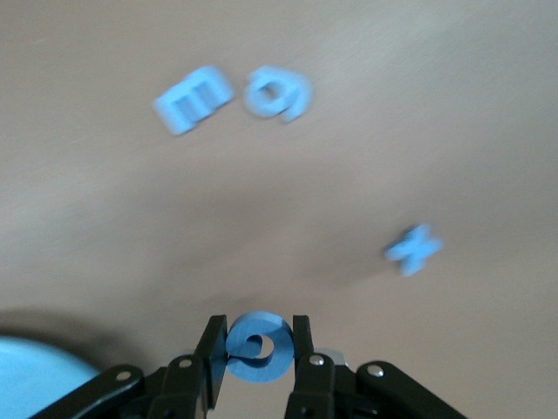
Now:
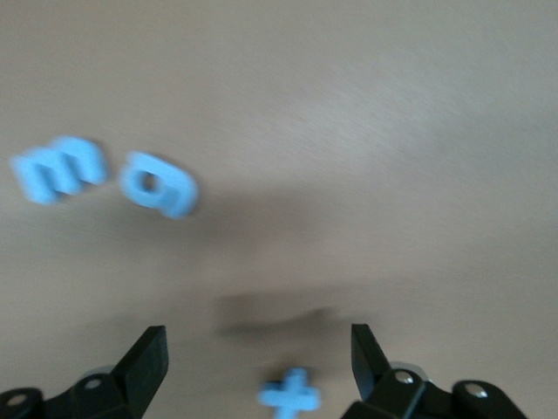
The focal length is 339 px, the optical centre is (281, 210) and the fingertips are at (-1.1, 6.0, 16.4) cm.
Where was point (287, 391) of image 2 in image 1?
[413, 240]
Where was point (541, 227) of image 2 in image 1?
out of view
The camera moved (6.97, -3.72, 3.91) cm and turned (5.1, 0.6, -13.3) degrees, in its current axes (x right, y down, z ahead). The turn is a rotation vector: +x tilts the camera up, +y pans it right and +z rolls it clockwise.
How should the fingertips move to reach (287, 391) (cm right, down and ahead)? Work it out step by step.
In image 1: (413, 240)
Lens distortion: small
Without the rotation = (413, 240) rotated by (-5.1, -0.6, 13.3) degrees = (397, 300)
Parallax in x = 397 − 287 = 110 px
Pixels from centre = 397 − 281 = 116 px
Depth = (focal length × move right − pixels from centre × move ahead) ÷ parallax = (339 × 6.97 − 116 × 3.91) ÷ 110 = (2362.83 − 453.56) ÷ 110 = 1909.27 ÷ 110 = 17.4 cm
Right of the camera = (x − centre x) × depth ÷ focal length = (287 − 281) × 17.4 ÷ 339 = 0.3 cm
Down from the camera = (y − centre y) × depth ÷ focal length = (391 − 210) × 17.4 ÷ 339 = 9.3 cm
Offset = (right, down, depth) − fingertips = (0.3, 9.3, 17.4) − (-1.1, 6.0, 16.4) = (1.4, 3.3, 1.0) cm
Between the fingers? no
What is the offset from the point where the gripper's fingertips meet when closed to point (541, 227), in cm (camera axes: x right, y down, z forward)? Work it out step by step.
In image 1: out of view, so can't triangulate
Depth ≈ 17.0 cm
Right of the camera ≈ 13.3 cm
Down from the camera ≈ 0.8 cm
Offset = (right, down, depth) − fingertips = (13.3, 0.8, 17.0) − (-1.1, 6.0, 16.4) = (14.4, -5.2, 0.6) cm
Between the fingers? no
